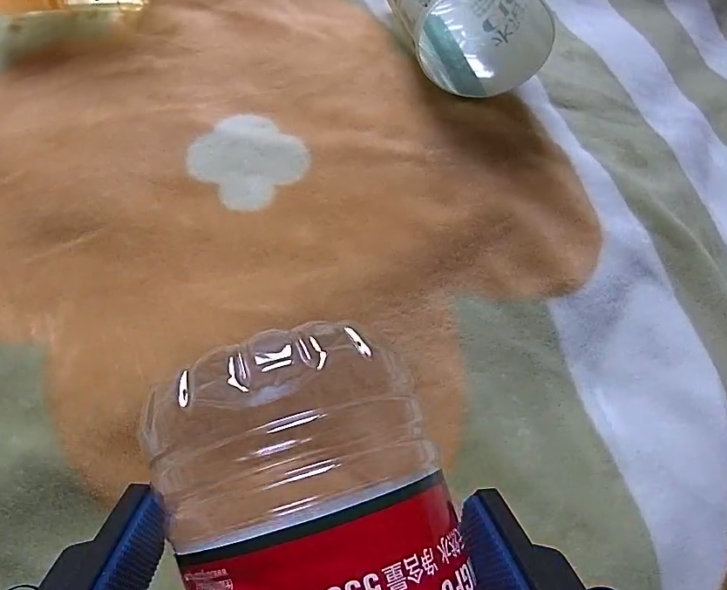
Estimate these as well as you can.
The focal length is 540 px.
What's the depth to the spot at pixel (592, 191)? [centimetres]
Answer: About 22.9 cm from the camera.
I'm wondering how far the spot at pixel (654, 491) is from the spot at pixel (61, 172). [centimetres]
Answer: approx 25.7 cm
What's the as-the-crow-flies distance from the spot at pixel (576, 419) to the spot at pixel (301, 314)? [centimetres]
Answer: Just about 10.6 cm.
